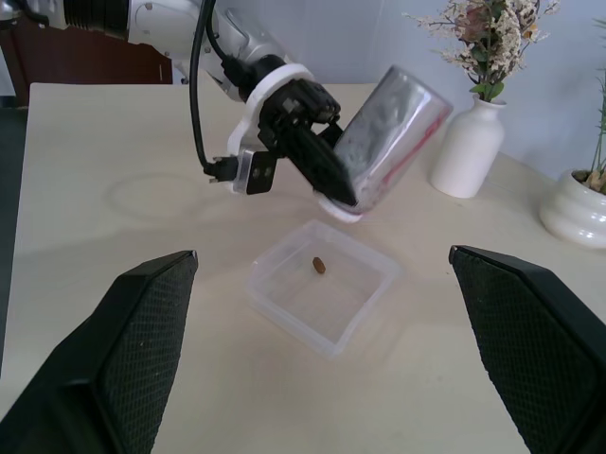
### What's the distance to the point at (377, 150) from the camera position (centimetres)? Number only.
25.9

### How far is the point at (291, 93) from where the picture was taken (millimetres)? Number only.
275

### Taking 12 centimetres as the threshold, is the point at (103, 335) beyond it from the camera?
No

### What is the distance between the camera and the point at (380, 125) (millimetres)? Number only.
256

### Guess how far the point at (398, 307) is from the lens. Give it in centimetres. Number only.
35.8

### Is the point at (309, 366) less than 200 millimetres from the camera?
No

